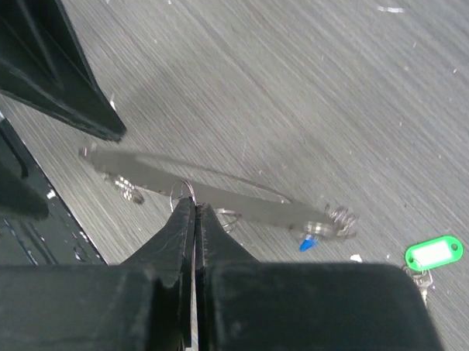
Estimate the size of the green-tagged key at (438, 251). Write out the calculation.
Physical size ≈ 5.0 cm
Endpoints: (406, 261), (462, 245)
Size in pixels = √((462 − 406)² + (261 − 245)²) = 58 px
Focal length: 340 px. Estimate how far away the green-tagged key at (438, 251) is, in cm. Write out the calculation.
Distance = focal length × physical size ÷ size in pixels = 340 × 5.0 ÷ 58 = 29.3 cm
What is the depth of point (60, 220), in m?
0.343
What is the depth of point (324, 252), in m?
0.307
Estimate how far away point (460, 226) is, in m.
0.295
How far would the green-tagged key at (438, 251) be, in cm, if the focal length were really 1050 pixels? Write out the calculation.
Distance = focal length × physical size ÷ size in pixels = 1050 × 5.0 ÷ 58 = 90.5 cm
